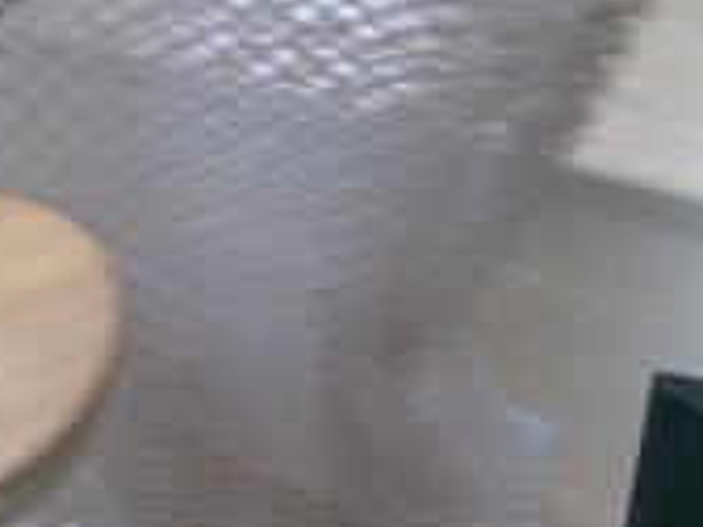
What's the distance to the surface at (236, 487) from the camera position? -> Roughly 252 mm.
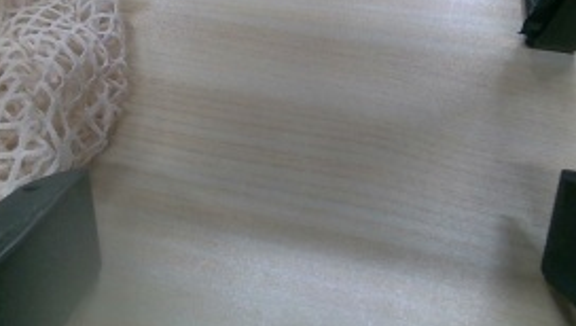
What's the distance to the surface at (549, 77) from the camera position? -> Roughly 120 mm.
